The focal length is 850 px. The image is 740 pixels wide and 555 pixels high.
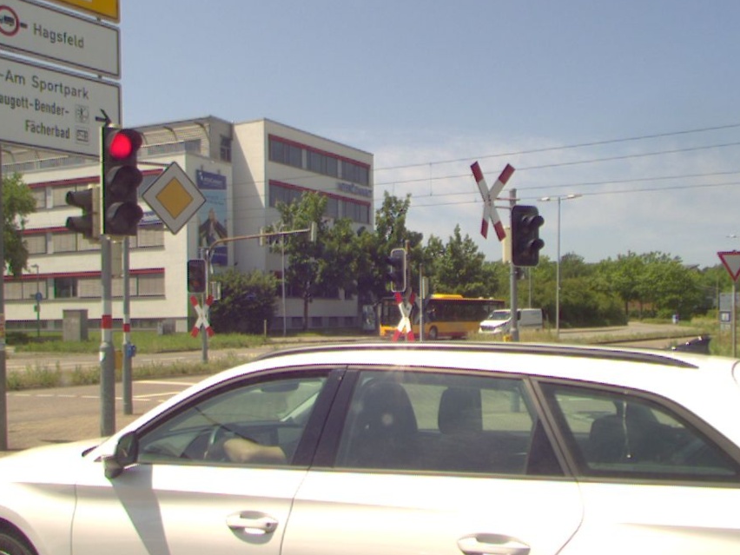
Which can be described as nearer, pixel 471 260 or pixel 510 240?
pixel 510 240

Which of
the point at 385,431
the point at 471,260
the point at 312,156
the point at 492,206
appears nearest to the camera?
the point at 385,431

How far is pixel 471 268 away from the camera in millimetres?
73582

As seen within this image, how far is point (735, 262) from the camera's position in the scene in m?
21.4

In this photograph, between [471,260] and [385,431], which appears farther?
[471,260]

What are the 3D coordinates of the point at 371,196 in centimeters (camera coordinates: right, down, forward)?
(1, -676, 7544)

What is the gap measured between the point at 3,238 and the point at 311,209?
65.9 ft

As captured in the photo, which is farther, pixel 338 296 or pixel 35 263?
pixel 338 296

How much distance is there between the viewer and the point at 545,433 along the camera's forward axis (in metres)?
2.72

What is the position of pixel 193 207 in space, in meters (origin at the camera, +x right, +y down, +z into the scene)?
(-2.06, -0.78, 9.84)

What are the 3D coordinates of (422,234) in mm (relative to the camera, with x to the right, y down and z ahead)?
(4201, -3331, 69258)

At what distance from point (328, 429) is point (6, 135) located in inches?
350

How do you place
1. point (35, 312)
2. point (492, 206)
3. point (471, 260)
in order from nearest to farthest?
point (492, 206) → point (35, 312) → point (471, 260)

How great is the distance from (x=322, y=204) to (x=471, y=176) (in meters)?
45.9

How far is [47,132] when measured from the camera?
36.0 ft

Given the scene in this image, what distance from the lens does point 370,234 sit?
66.9 m

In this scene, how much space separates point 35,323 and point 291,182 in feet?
70.5

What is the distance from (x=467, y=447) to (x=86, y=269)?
5918cm

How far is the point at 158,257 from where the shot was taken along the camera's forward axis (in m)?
56.9

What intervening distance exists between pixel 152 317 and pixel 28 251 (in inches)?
352

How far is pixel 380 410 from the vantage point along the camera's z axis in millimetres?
3220

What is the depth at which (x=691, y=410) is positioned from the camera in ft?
8.71

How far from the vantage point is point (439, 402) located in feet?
11.8
